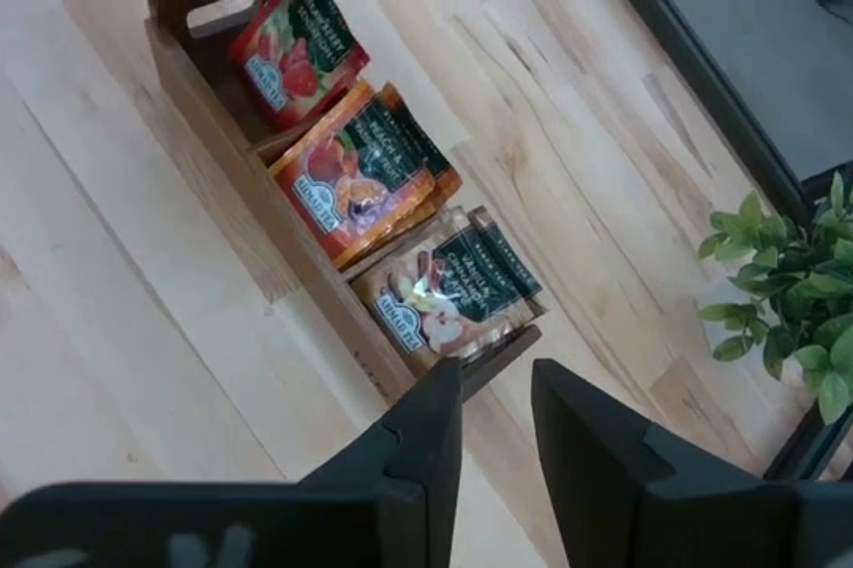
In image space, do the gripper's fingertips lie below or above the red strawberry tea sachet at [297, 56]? below
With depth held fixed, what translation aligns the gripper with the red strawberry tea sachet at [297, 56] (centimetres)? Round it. 9 left / 8 up
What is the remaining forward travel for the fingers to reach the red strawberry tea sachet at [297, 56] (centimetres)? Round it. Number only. 20
